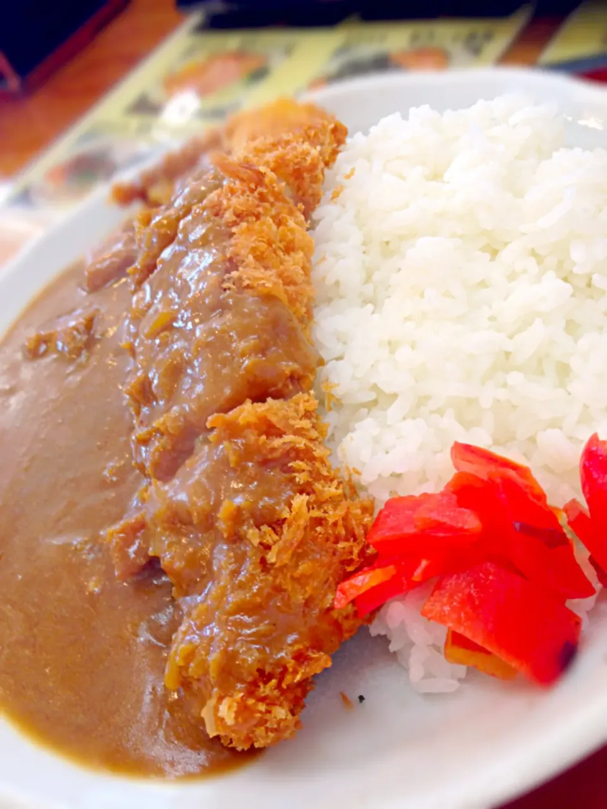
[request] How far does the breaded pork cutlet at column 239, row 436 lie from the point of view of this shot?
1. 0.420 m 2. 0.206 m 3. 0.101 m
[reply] 2
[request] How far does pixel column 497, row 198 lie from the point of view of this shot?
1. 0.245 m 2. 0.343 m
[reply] 1
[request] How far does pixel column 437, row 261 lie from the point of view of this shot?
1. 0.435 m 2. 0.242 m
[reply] 2
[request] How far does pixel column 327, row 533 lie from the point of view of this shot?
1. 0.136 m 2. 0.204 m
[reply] 2
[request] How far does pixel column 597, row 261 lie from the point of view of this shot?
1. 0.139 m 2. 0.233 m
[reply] 2
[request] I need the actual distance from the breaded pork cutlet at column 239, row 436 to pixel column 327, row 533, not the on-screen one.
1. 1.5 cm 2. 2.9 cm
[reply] 2
